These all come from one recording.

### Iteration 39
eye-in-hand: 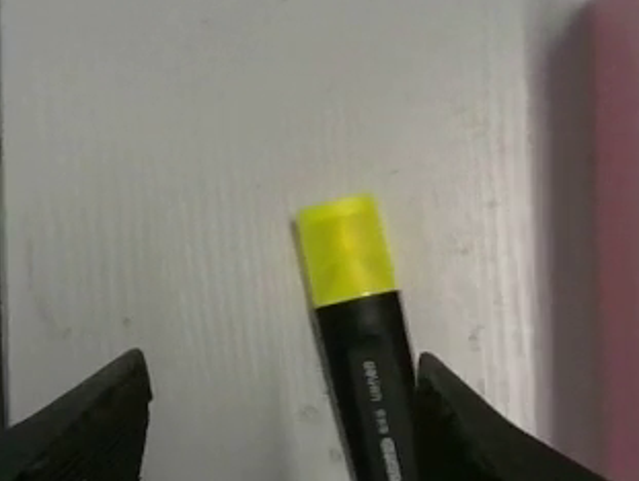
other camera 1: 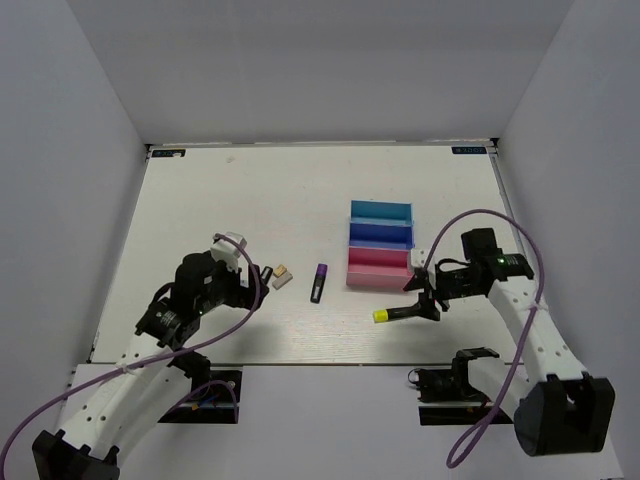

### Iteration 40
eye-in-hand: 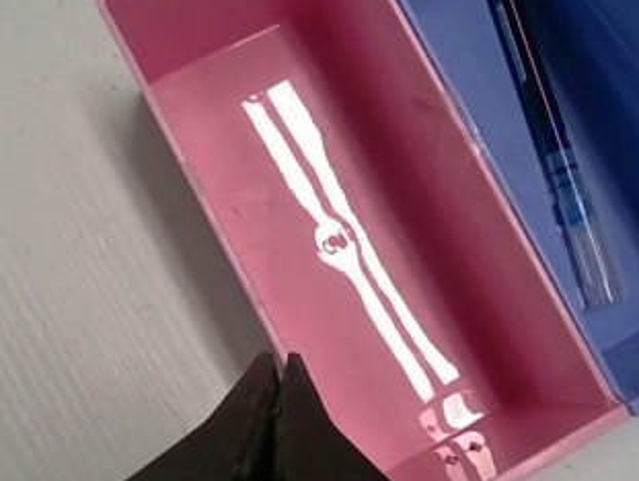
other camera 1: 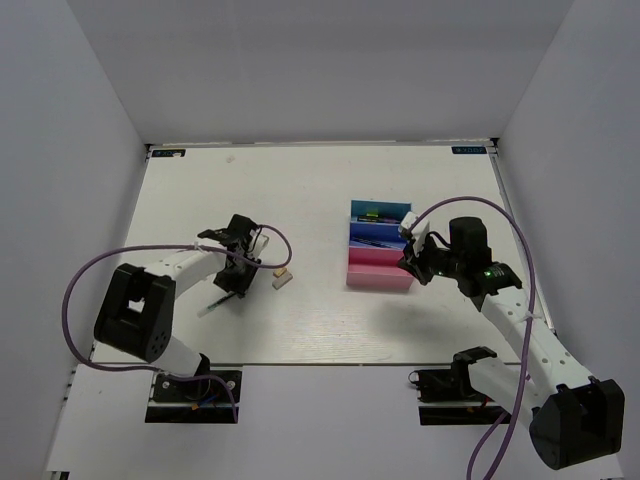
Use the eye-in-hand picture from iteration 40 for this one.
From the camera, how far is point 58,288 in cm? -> Roughly 27.7 cm.
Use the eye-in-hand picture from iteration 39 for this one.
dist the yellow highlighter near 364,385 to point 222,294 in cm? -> roughly 5.7 cm
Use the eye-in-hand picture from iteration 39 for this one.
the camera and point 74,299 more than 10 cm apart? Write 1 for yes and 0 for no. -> 1
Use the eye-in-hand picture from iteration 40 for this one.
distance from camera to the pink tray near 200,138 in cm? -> 28.5 cm from the camera.
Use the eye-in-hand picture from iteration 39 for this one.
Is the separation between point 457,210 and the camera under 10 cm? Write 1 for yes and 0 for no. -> 0
